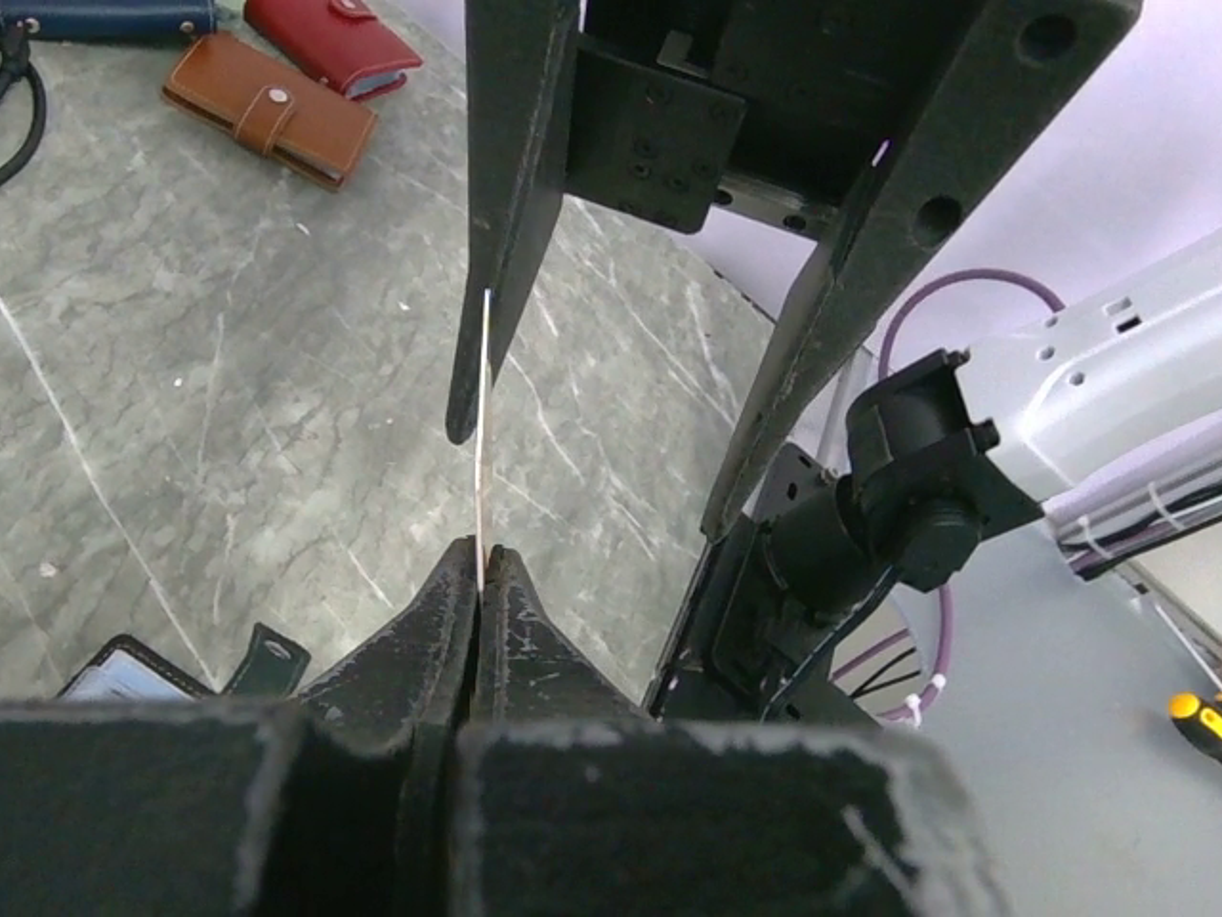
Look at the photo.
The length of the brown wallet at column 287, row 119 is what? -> 10.4 centimeters, roughly.
